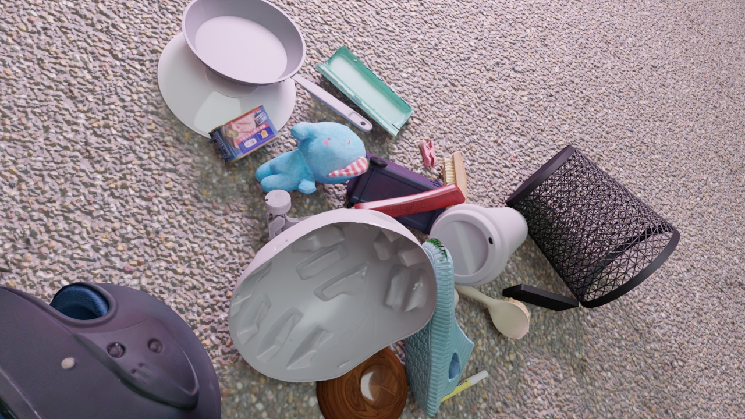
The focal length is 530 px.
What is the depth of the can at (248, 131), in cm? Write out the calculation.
Opposite edges: (216, 148), (270, 119)
Physical size across the view ≈ 9.7 cm
Size in pixels = √((270 − 216)² + (148 − 119)²) = 61 px
Depth = focal length × physical size / size in pixels = 530 × 9.7 / 61 = 84.3 cm
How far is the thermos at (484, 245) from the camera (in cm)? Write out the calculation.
Opposite edges: (428, 236), (527, 236)
Physical size across the view ≈ 16.8 cm
Size in pixels = 527 − 428 = 99 px
Depth = focal length × physical size / size in pixels = 530 × 16.8 / 99 = 89.9 cm
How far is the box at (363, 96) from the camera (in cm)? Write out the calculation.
Opposite edges: (330, 57), (404, 123)
Physical size across the view ≈ 18.4 cm
Size in pixels = √((404 − 330)² + (123 − 57)²) = 99 px
Depth = focal length × physical size / size in pixels = 530 × 18.4 / 99 = 98.5 cm
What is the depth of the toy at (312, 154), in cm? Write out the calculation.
Opposite edges: (257, 169), (368, 169)
Physical size across the view ≈ 17.6 cm
Size in pixels = 368 − 257 = 111 px
Depth = focal length × physical size / size in pixels = 530 × 17.6 / 111 = 84.0 cm
